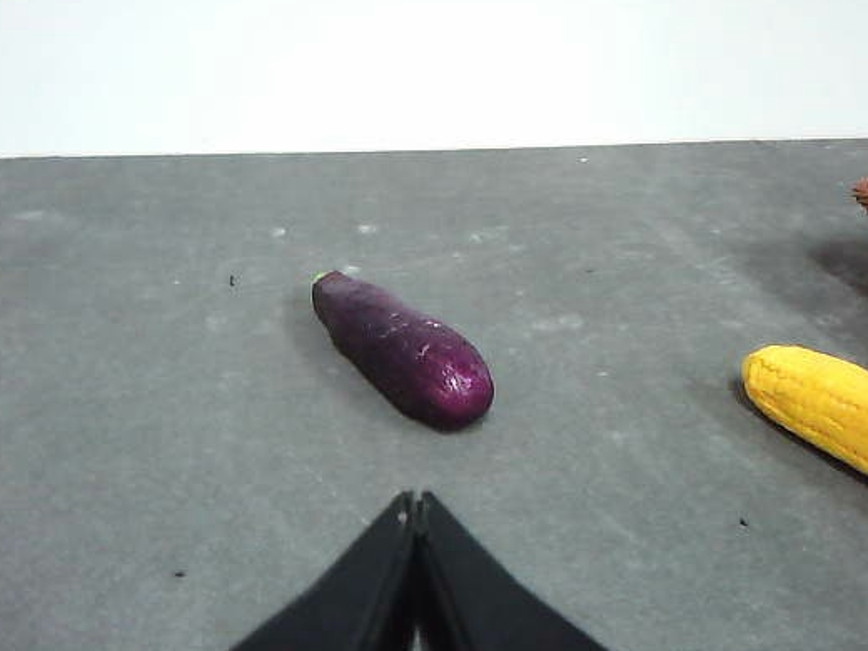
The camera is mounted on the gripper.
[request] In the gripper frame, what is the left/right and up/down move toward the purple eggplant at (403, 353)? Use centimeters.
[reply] Left by 0.5 cm, down by 4.5 cm.
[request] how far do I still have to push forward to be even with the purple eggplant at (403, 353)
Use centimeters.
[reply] 21.2 cm.
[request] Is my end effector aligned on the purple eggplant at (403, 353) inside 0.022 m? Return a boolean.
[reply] False
